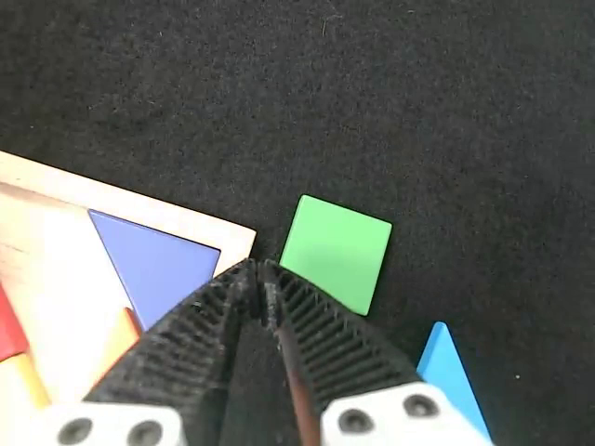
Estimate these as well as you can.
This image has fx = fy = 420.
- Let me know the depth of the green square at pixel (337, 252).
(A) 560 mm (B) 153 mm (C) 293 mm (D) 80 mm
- B
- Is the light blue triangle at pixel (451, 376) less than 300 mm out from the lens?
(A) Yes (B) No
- A
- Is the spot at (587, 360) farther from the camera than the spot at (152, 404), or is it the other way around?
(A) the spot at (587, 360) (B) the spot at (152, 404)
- A
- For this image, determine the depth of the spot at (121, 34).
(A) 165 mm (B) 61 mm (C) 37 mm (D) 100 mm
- A
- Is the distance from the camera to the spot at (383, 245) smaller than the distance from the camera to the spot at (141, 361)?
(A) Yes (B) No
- B
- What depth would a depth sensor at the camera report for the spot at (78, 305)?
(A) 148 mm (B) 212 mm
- A
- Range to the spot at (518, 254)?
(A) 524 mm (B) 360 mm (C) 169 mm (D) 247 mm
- C
